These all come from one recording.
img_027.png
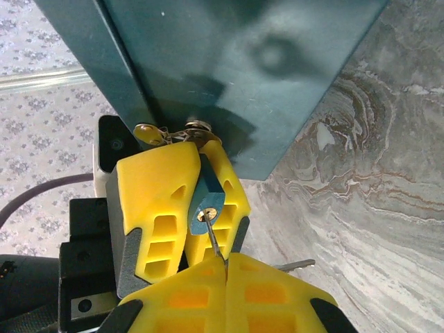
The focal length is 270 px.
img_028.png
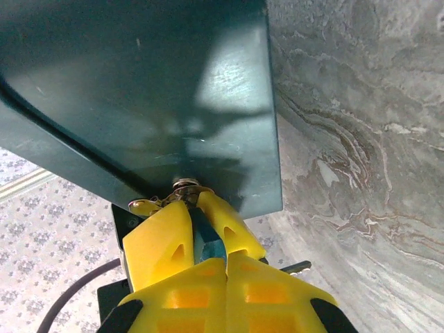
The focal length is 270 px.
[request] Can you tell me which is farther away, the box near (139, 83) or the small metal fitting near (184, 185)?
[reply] The small metal fitting
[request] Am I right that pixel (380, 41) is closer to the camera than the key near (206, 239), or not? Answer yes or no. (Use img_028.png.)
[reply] Yes
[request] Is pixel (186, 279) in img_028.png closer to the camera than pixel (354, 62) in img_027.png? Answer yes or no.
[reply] Yes
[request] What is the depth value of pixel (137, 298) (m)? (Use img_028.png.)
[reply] 0.065 metres
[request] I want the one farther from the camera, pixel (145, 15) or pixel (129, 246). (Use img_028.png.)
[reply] Pixel (129, 246)
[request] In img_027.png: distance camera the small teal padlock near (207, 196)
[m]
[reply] 0.102 metres
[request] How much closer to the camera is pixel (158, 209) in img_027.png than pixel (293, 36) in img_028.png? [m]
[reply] 0.023 metres
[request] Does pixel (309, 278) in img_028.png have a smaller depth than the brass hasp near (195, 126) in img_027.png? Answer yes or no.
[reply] No
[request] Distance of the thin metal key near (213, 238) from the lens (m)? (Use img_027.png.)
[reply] 0.108 metres
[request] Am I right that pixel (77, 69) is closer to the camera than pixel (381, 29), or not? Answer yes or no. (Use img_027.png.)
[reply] No
